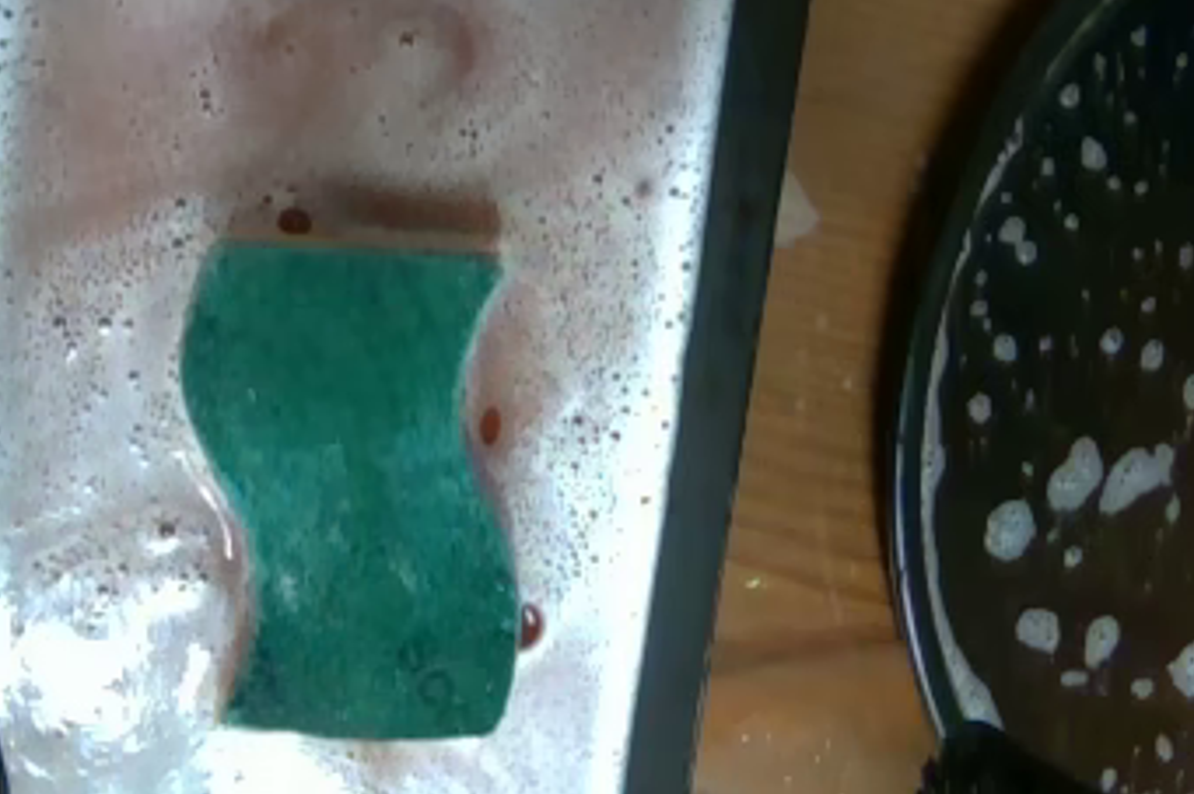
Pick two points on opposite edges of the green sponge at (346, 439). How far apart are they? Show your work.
Real span ~ 11.2 cm
Endpoints: (334, 250), (365, 736)
Span in pixels = sqrt((365 - 334)**2 + (736 - 250)**2) = 487 px
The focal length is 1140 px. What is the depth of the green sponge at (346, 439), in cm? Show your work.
Distance = focal length * real span / span in pixels = 1140 * 11.2 / 487 = 26.2 cm
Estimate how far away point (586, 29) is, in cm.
27.2
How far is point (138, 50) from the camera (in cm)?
25.9
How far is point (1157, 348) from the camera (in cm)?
30.7
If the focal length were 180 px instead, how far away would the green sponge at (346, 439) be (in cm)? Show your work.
Distance = focal length * real span / span in pixels = 180 * 11.2 / 487 = 4.1 cm
